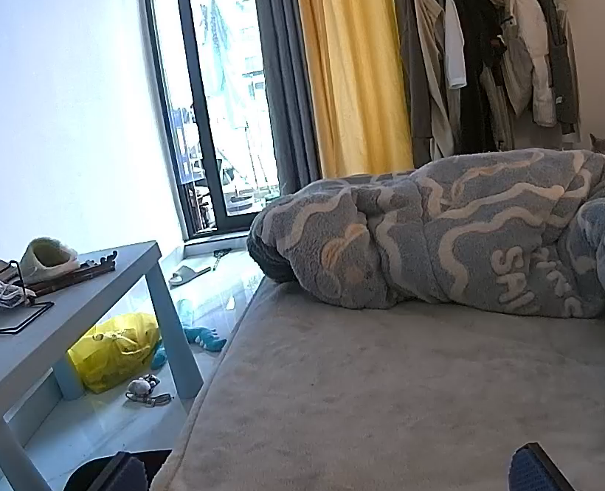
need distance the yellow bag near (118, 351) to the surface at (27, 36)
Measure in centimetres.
120.5 centimetres
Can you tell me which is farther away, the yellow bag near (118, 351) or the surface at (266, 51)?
the surface at (266, 51)
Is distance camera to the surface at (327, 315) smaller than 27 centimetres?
nope
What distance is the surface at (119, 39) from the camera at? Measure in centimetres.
204.6 centimetres
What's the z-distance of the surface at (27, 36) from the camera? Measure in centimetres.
131.8 centimetres
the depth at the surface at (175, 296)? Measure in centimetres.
203.4 centimetres
